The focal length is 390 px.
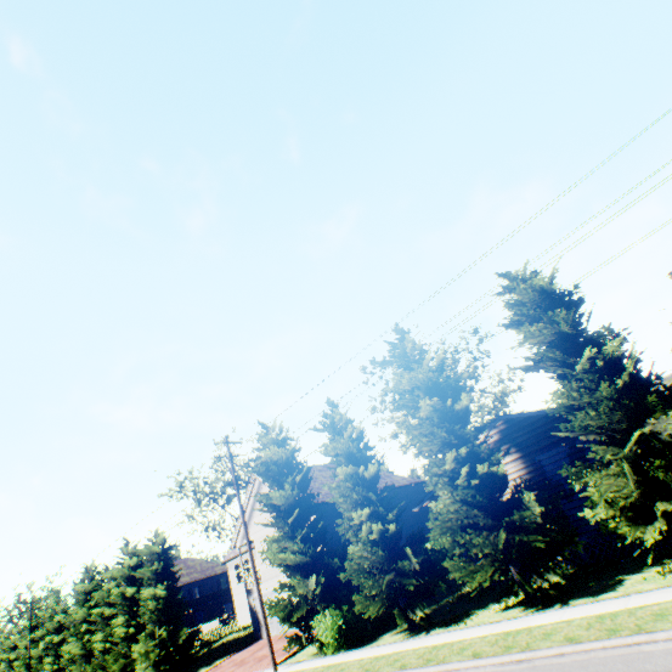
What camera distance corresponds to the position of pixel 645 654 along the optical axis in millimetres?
7612

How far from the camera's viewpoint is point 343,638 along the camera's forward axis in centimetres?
1724

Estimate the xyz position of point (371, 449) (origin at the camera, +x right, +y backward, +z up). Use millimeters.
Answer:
(1873, -20642, -6133)

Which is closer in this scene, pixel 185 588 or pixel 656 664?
pixel 656 664

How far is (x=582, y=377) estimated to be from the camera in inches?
500

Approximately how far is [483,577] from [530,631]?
2.40 m

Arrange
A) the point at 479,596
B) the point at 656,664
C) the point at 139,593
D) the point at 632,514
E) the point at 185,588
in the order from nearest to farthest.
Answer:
the point at 656,664
the point at 632,514
the point at 479,596
the point at 139,593
the point at 185,588

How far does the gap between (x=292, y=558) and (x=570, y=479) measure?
13787mm

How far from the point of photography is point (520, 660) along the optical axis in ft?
31.0

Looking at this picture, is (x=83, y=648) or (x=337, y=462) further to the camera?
(x=83, y=648)

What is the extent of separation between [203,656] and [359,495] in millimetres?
22971

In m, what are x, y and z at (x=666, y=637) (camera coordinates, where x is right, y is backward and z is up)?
(6.69, -7.88, -6.14)

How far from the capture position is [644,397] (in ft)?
42.0

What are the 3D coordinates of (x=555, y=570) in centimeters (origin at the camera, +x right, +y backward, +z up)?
(702, -1241, -755)

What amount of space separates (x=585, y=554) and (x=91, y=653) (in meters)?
46.5

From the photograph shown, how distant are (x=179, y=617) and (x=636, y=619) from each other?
3206 cm

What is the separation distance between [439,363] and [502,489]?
570cm

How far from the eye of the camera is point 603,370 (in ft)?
42.0

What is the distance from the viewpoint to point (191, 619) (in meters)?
57.6

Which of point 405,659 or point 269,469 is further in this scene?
point 269,469

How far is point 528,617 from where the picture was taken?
12028mm

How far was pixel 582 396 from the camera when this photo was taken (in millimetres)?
12611

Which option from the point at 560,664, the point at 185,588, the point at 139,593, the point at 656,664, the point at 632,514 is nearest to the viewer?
the point at 656,664
